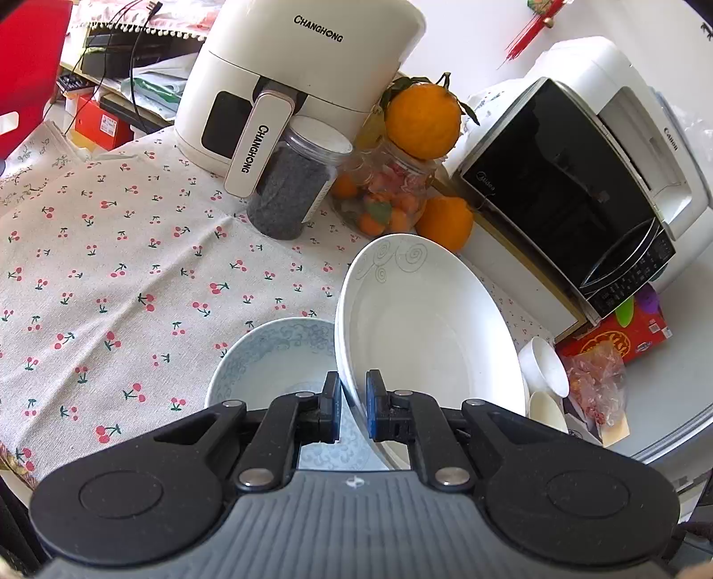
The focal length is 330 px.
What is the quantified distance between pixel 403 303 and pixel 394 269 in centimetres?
2.4

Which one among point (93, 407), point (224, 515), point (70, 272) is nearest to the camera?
point (224, 515)

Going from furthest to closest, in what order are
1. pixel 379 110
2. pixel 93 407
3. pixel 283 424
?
1. pixel 379 110
2. pixel 93 407
3. pixel 283 424

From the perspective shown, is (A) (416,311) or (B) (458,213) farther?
(B) (458,213)

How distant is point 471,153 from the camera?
0.48 meters

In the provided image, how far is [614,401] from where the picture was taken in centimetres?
65.4

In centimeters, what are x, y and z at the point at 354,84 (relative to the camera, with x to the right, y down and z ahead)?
(0.1, -23.3, 29.9)

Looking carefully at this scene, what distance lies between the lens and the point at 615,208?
0.44 meters

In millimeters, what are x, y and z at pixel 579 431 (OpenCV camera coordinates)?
(599, 344, 681)

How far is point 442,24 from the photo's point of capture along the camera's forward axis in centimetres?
54.8

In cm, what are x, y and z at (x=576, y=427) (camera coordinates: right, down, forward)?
(58.2, 32.7, 67.7)

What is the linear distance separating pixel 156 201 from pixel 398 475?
33.9 centimetres

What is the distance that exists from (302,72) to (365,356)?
281mm

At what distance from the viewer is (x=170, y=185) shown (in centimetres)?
30.9

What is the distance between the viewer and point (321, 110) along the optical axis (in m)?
0.31

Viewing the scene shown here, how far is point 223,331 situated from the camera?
0.814ft

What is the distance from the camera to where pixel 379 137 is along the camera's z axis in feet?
1.32

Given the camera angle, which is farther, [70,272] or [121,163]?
[121,163]

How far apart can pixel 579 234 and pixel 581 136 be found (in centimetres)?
18.5

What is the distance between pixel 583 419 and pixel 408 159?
0.79 meters

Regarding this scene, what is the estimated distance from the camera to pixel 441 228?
50.5cm

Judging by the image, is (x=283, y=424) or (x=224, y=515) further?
(x=283, y=424)

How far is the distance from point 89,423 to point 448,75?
478 millimetres
